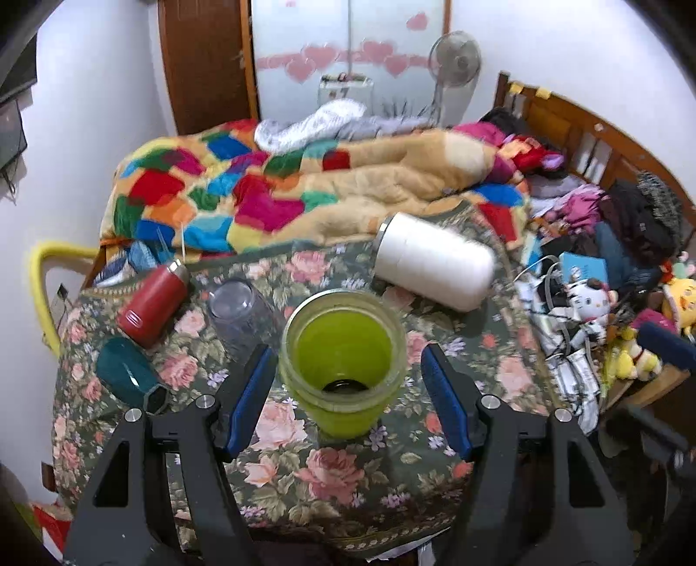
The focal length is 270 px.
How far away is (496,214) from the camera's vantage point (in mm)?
570

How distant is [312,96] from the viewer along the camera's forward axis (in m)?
1.64

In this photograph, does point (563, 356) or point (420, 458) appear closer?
point (420, 458)

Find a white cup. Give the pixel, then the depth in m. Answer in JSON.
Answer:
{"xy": [431, 266], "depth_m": 0.279}

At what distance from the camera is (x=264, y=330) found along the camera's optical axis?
255 millimetres

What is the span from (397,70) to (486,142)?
3.688 ft

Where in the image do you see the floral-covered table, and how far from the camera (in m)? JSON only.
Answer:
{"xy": [348, 470], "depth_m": 0.208}

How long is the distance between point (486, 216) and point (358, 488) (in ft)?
1.97

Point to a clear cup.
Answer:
(237, 314)

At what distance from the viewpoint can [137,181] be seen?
54.2 centimetres

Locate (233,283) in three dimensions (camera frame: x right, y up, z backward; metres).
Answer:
(-0.112, -0.003, -0.245)

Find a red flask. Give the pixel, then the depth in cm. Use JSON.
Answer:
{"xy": [150, 301], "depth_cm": 27.0}

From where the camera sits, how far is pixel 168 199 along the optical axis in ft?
1.81

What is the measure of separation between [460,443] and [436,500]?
215mm

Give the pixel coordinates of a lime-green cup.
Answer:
(344,366)

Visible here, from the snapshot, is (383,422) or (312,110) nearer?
(383,422)

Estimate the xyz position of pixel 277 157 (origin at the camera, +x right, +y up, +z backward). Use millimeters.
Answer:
(-217, 378, -739)

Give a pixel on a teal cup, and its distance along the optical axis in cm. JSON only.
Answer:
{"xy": [128, 375], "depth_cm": 20.0}

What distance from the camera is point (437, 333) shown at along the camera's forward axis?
0.985ft

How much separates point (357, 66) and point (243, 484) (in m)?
2.22

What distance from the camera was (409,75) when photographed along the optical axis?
1.59 metres

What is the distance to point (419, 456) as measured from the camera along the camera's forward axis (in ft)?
0.70

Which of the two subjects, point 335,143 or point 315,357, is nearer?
point 315,357
